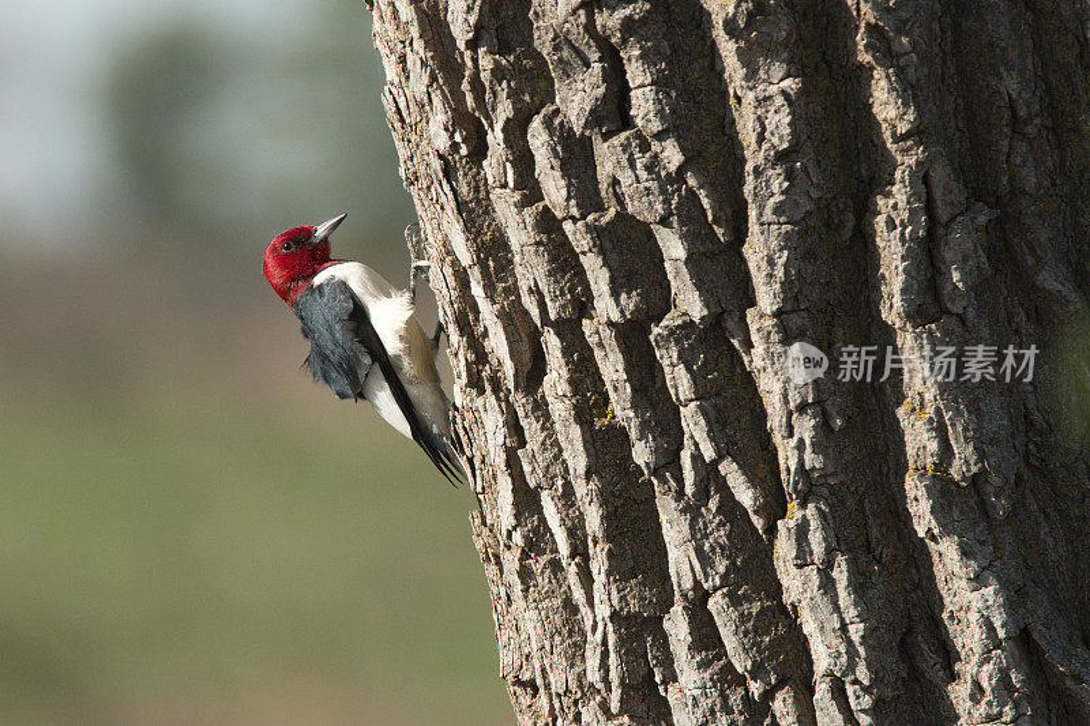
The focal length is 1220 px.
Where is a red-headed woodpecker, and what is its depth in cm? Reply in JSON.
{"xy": [363, 337], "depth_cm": 79.2}
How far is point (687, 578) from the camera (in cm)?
50.1
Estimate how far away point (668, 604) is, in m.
0.508
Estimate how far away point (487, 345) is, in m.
0.522
